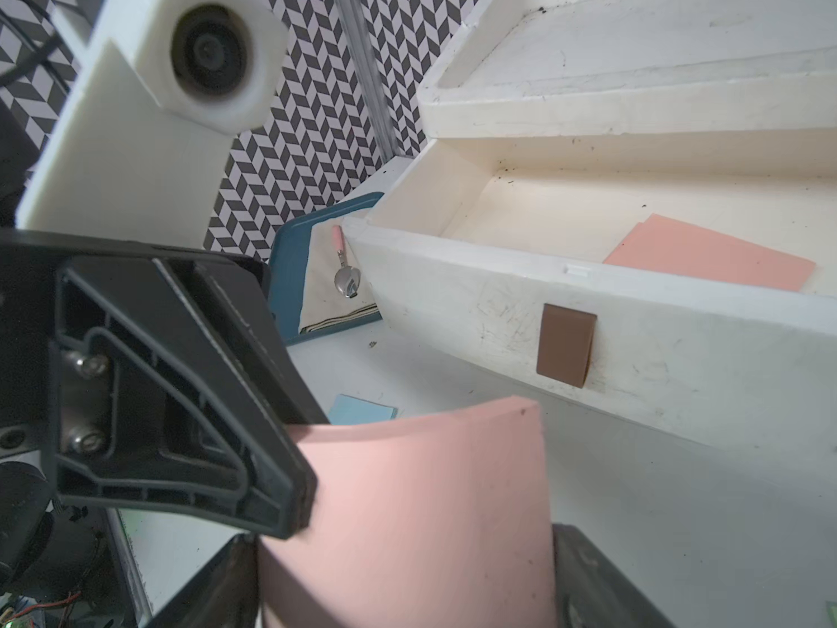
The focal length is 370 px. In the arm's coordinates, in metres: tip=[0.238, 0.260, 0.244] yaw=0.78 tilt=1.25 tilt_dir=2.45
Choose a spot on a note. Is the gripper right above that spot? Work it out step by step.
Note: at (424, 501)
Spot straight below the gripper: (382, 542)
Gap right in the picture ~ 0.017 m
Gap up in the picture ~ -0.003 m
Picture right, in the arm's axes = (cos(yaw), sin(yaw)) = (cos(0.78), sin(0.78)) = (0.711, 0.703)
Picture up, in the arm's axes = (-sin(yaw), cos(yaw)) = (-0.703, 0.711)
Move = gap right * picture right + gap up * picture up = 0.017 * (0.711, 0.703) + (-0.003) * (-0.703, 0.711) = (0.014, 0.010) m
New position = tip + move = (0.238, 0.260) + (0.014, 0.010) = (0.252, 0.270) m
Length of the move = sqrt(0.014**2 + 0.010**2) = 0.017 m
Lined up (within 0.02 m)? 0.017 < 0.02, so yes
